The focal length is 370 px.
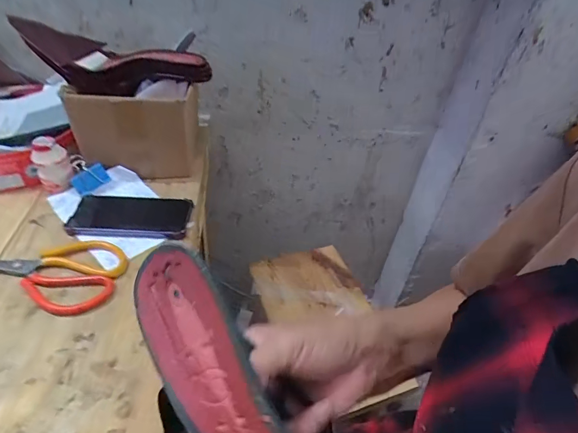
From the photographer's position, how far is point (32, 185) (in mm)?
590

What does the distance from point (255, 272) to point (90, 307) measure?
346 mm

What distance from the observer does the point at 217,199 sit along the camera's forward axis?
99.4cm

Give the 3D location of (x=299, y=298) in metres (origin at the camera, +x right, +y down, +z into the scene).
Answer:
(0.019, 0.158, 0.721)

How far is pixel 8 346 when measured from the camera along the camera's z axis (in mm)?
399

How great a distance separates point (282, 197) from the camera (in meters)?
0.983

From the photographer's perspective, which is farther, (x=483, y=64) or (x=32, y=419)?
(x=483, y=64)

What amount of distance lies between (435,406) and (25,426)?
0.358 metres

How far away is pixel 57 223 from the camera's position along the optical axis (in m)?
0.543

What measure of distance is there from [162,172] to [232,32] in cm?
37.8

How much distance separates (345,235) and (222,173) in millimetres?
384

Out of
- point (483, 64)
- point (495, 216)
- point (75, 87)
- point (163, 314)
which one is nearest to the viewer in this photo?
point (163, 314)

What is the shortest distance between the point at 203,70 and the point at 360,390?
1.831 feet

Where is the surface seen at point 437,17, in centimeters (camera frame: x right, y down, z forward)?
(26.2, -35.2, 65.8)

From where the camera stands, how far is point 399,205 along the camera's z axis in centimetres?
101.0

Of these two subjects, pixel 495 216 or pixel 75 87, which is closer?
pixel 75 87

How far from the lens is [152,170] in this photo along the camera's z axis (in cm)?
63.3

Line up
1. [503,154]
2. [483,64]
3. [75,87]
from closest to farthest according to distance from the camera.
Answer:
[75,87] < [483,64] < [503,154]

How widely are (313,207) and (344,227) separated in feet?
0.371

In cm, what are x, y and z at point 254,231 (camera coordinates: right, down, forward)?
(-9.7, 4.4, 105.4)

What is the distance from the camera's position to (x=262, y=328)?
0.262 metres

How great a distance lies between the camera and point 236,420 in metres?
0.158
